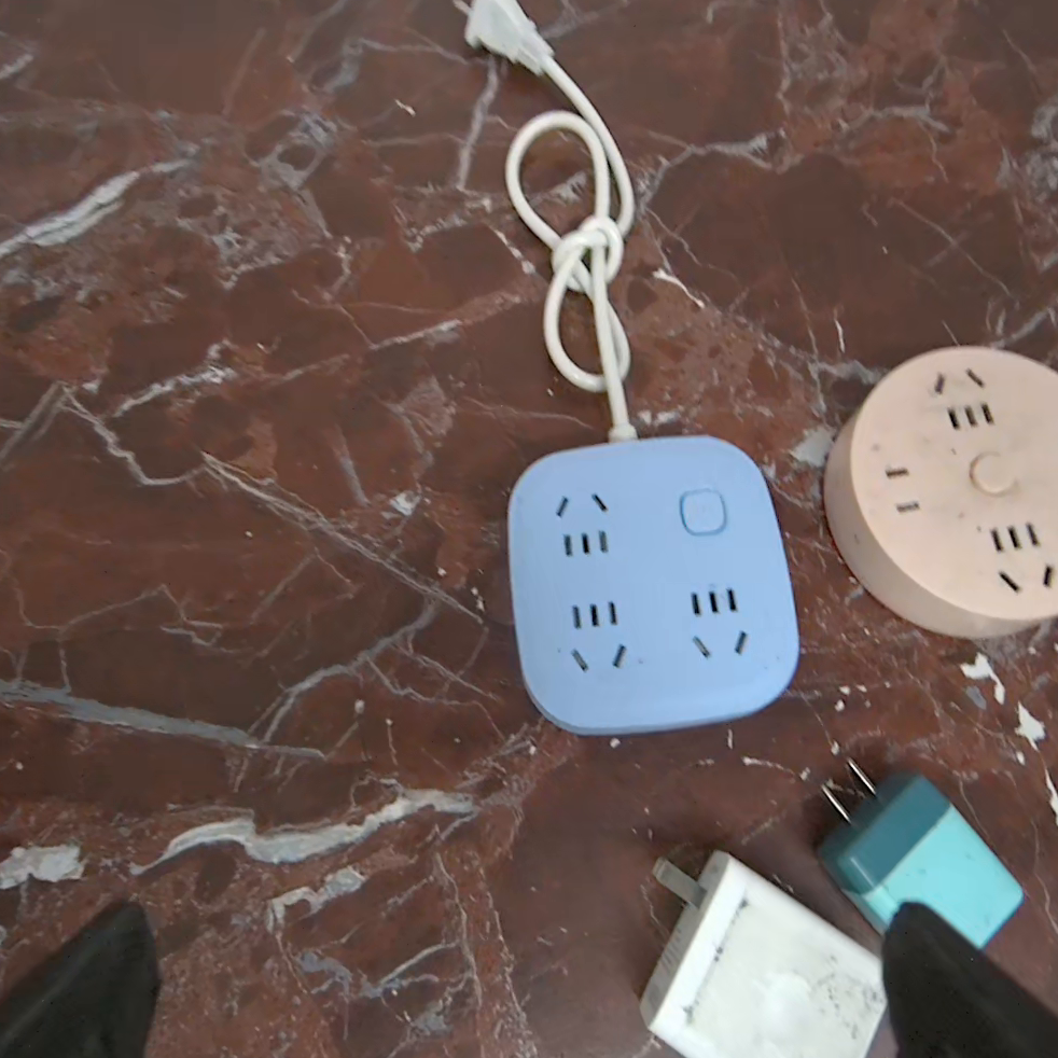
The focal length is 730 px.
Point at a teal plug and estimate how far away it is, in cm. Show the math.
Location: (932, 855)
Opposite edges: (858, 908), (960, 815)
Apparent span = √((960 − 858)² + (908 − 815)²) = 138 px
Real span ≈ 4.3 cm
Depth = focal length × real span ÷ apparent span = 730 × 4.3 ÷ 138 = 22.7 cm
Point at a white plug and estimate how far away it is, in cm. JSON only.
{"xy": [746, 996], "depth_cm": 21.8}
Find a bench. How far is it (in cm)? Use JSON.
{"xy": [29, 476], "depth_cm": 31.9}
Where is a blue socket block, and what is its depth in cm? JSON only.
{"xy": [652, 581], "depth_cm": 25.9}
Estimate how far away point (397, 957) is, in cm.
25.4
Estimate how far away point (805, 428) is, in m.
0.308
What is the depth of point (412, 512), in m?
0.304
